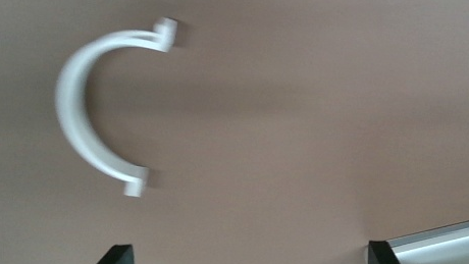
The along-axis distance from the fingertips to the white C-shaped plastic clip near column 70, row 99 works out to 239 mm.
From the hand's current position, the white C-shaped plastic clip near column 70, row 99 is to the left.
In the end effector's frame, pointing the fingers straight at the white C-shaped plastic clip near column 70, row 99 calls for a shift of 201 mm left and 43 mm up.
